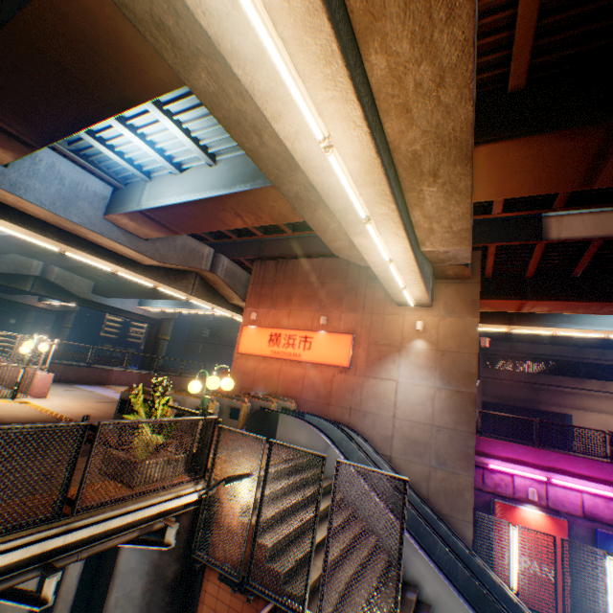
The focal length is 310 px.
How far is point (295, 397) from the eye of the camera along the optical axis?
1526 centimetres

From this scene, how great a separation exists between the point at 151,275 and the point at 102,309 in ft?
78.9

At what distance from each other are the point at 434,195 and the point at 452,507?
11.0 metres

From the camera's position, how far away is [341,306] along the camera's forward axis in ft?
50.9

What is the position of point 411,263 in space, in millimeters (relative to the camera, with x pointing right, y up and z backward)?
(3229, 1312, -9438)

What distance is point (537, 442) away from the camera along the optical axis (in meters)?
14.2

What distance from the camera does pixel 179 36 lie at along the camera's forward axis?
452cm

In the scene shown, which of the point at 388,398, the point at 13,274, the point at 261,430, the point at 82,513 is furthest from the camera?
the point at 13,274

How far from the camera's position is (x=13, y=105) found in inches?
301

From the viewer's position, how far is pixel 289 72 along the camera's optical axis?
161 inches

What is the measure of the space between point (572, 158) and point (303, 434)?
992cm

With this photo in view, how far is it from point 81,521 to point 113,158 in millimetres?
11563

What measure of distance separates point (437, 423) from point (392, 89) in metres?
11.6

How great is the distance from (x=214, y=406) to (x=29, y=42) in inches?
378

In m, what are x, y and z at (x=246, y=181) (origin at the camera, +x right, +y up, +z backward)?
(-1.90, 3.96, -9.71)

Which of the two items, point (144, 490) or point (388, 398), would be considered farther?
point (388, 398)

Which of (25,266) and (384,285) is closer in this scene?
(384,285)

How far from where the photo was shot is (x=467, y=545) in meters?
10.7

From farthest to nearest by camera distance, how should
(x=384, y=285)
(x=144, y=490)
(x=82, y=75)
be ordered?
(x=384, y=285)
(x=82, y=75)
(x=144, y=490)

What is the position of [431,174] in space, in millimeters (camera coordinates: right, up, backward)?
(2630, 2771, -6449)

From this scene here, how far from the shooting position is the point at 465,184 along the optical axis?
6.57 metres

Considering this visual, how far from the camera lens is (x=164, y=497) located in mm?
5363
